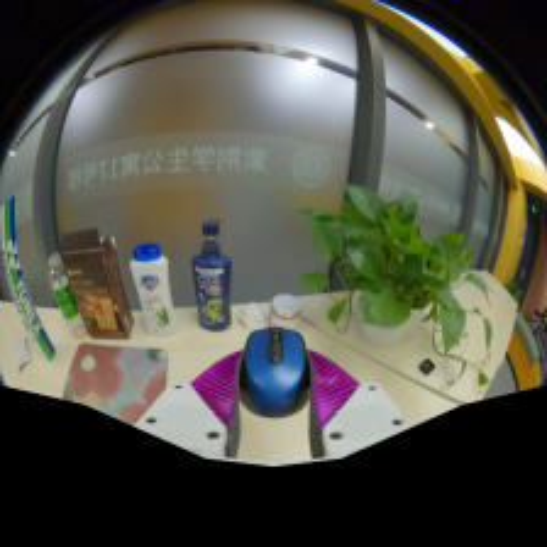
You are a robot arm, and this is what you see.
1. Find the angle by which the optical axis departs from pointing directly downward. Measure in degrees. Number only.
62
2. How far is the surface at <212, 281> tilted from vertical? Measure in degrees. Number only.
0
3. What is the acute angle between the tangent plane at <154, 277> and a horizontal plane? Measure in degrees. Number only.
89
